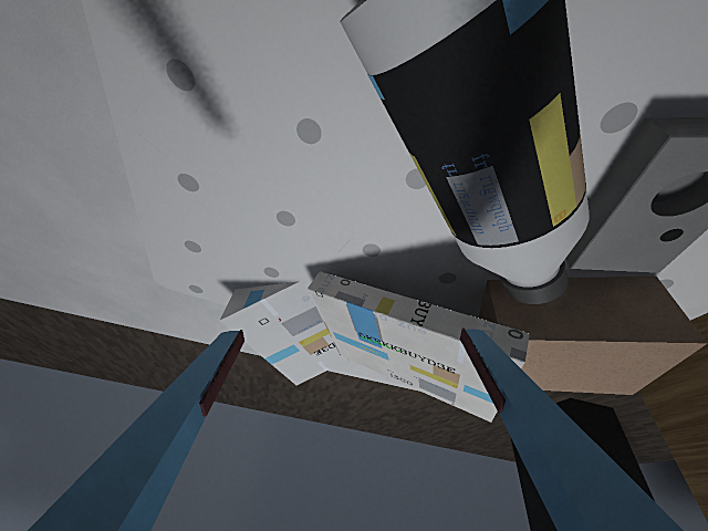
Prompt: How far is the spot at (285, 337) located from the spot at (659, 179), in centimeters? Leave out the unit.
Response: 25.9

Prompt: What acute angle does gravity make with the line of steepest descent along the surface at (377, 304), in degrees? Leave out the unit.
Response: 0

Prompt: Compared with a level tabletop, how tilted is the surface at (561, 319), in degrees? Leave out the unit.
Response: 90

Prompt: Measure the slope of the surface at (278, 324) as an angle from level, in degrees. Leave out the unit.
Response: 26

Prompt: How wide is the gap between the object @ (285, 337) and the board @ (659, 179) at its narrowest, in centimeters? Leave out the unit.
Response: 17.6

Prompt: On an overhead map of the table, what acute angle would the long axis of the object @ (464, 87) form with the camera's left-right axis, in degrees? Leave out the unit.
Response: 56

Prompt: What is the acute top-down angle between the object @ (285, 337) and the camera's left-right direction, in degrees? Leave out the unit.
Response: 72

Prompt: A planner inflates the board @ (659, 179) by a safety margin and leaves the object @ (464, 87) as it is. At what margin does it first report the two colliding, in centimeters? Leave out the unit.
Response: 1.0

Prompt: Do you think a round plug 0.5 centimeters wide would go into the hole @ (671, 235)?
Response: yes

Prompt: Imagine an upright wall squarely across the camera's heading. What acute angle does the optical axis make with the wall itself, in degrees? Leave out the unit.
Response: 48

